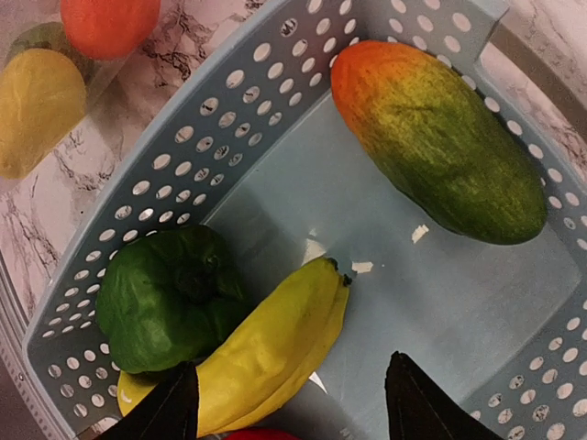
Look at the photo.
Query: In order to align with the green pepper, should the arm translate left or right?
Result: From what I can see, left.
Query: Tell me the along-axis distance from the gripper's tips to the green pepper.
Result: I'd say 3.8cm.
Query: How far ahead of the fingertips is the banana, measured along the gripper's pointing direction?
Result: Estimated 2.0cm.
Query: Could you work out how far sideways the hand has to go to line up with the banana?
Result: Approximately 0.9cm left.
